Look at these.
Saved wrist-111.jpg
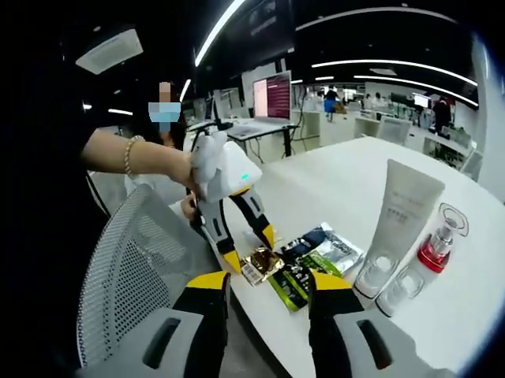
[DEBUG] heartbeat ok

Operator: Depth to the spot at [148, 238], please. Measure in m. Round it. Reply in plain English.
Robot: The scene depth at the spot at [148, 238] is 0.19m.
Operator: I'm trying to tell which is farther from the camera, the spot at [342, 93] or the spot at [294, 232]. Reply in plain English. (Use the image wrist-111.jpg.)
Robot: Of the spot at [342, 93] and the spot at [294, 232], the more remote from the camera is the spot at [342, 93].
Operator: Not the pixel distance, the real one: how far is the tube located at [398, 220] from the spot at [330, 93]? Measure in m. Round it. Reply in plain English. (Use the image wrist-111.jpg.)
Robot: The vector from the tube located at [398, 220] to the spot at [330, 93] has a length of 3.87m.
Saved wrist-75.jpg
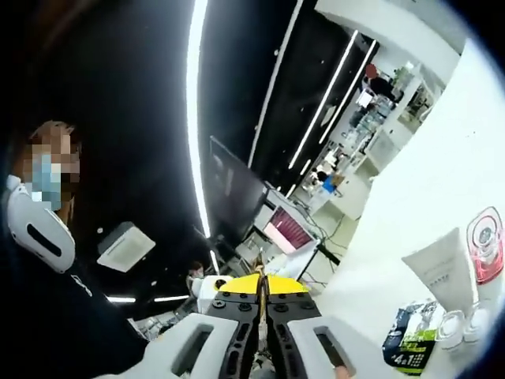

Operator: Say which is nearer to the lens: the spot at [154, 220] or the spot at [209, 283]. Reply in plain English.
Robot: Measured from the camera, the closer of the spot at [154, 220] and the spot at [209, 283] is the spot at [209, 283].
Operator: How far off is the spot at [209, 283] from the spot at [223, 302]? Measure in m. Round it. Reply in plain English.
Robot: A string stretched from the spot at [223, 302] to the spot at [209, 283] would measure 0.21m.
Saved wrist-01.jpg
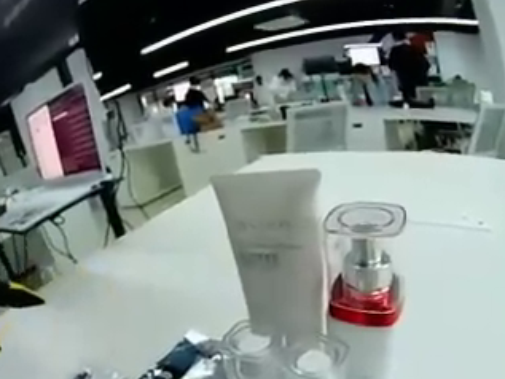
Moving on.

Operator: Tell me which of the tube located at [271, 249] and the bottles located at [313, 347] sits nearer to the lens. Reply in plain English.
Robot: Looking at the tube located at [271, 249] and the bottles located at [313, 347], what sits nearer the lens is the bottles.
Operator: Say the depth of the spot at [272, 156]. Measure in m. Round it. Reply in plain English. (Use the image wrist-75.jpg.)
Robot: The spot at [272, 156] has a depth from the camera of 4.51m.
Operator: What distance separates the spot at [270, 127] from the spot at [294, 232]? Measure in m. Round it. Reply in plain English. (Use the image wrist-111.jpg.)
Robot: The vector from the spot at [270, 127] to the spot at [294, 232] has a length of 0.51m.
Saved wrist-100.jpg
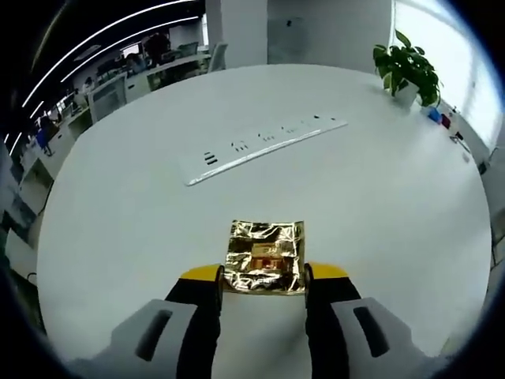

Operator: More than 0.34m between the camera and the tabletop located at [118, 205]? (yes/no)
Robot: no
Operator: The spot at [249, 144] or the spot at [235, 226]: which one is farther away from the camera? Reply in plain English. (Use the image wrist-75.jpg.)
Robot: Between the spot at [235, 226] and the spot at [249, 144], the one that lies farther from the camera is the spot at [249, 144].
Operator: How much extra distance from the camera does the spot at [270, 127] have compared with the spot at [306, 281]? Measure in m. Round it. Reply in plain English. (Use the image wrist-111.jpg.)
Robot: Measured from the camera, the spot at [270, 127] sits behind the spot at [306, 281] by 0.46m.
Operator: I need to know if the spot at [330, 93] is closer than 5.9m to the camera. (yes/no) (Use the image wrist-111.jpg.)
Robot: yes
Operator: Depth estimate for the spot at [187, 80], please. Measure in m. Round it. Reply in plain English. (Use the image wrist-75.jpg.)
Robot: The distance between the lens and the spot at [187, 80] is 1.13m.
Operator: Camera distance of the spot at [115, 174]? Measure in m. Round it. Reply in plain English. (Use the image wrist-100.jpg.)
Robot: Measured from the camera, the spot at [115, 174] is 0.20m away.
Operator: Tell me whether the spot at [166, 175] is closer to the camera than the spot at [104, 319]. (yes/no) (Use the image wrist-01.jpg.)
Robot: no
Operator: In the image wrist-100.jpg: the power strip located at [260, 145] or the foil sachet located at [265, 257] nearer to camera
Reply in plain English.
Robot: Depth-wise, of the power strip located at [260, 145] and the foil sachet located at [265, 257], the nearer is the foil sachet.
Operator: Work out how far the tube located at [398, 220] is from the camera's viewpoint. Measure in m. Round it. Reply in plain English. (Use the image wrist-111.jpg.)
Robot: Relative to the camera, the tube located at [398, 220] sits at a depth of 0.12m.
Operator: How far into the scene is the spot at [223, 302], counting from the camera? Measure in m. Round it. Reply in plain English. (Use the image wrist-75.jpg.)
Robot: The image puts the spot at [223, 302] at a depth of 0.07m.
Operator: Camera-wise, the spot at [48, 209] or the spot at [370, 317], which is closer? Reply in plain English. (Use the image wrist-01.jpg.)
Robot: In the depth comparison of the spot at [48, 209] and the spot at [370, 317], the closer one is the spot at [370, 317].
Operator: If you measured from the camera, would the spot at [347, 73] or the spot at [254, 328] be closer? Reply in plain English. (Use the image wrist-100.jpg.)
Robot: Comparing the spot at [347, 73] with the spot at [254, 328], the nearer to the camera is the spot at [254, 328].
